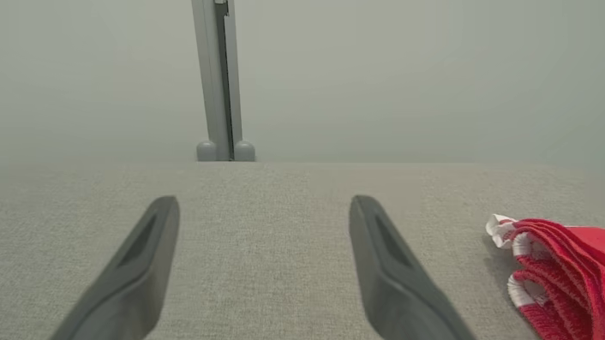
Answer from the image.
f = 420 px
is pixel (x=451, y=330) behind pixel (x=404, y=140) depth-wise
=> no
I'm trying to figure out if pixel (x=177, y=291) or pixel (x=331, y=102) is closer to the camera. Which?
=> pixel (x=177, y=291)
Give me the depth of pixel (x=345, y=178). (in mm)
=> 448
Which is the far one, pixel (x=604, y=329) or pixel (x=272, y=79)?
=> pixel (x=272, y=79)
